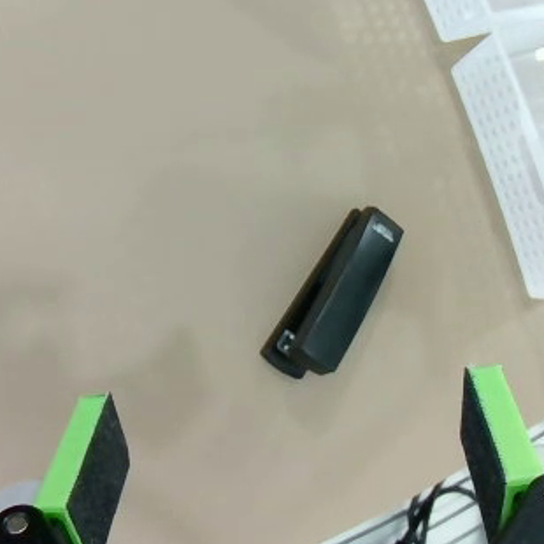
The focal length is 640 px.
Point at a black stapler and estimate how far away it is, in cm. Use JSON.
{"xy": [318, 327], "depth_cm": 36.9}
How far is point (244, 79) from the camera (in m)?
0.430
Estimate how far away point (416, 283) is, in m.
0.442
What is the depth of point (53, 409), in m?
0.369
